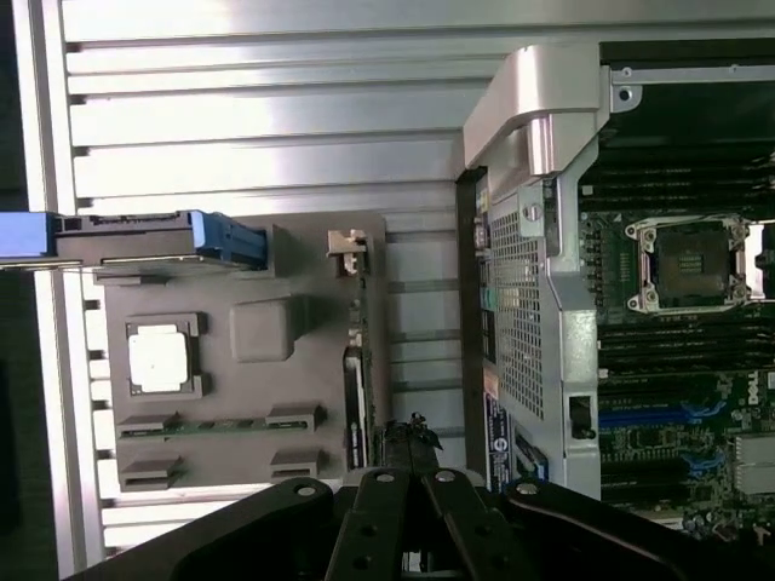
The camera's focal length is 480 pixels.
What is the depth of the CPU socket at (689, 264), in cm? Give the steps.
Real size ~ 8.8 cm
Endpoints: (638, 266), (754, 263)
Apparent size = sqrt((754 - 638)**2 + (266 - 263)**2) = 116 px
Depth = focal length * real size / apparent size = 480 * 8.8 / 116 = 36.4 cm
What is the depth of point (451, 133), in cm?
37.5
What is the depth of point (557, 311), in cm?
21.5
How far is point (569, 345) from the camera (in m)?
0.21
